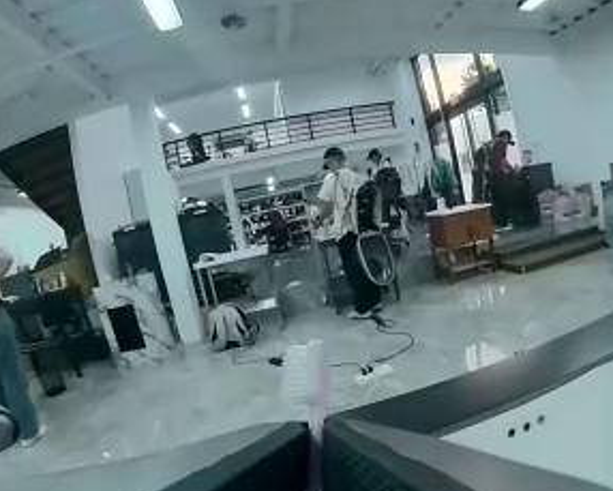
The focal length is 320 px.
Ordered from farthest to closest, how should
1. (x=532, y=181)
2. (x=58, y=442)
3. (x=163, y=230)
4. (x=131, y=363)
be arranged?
(x=532, y=181)
(x=163, y=230)
(x=131, y=363)
(x=58, y=442)

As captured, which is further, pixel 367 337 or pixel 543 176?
pixel 543 176

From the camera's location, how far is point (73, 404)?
83.28 inches

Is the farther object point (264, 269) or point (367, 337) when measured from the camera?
point (264, 269)

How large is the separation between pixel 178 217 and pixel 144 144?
83.8cm

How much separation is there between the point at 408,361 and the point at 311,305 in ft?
5.539

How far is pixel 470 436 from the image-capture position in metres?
0.289

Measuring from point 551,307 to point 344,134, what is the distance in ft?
11.314

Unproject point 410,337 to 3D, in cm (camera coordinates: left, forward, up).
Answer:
(-74.4, 219.7, -66.0)

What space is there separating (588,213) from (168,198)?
16.613 ft

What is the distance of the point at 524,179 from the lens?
12.582 feet

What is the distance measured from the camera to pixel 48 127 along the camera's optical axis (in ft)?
9.443

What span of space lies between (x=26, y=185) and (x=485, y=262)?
587.7cm

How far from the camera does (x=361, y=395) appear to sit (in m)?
1.633

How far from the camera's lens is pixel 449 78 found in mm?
4340

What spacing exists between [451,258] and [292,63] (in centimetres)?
264.8

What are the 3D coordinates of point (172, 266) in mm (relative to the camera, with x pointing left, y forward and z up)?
(1347, 3136, -209)

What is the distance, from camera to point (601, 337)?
35.6cm

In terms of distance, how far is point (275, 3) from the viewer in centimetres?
228.7

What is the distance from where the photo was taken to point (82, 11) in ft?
6.144

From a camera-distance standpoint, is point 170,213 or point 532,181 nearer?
point 170,213

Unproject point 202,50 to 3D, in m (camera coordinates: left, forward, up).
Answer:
(1.063, 2.970, 1.984)

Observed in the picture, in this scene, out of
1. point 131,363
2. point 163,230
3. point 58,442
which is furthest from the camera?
point 163,230
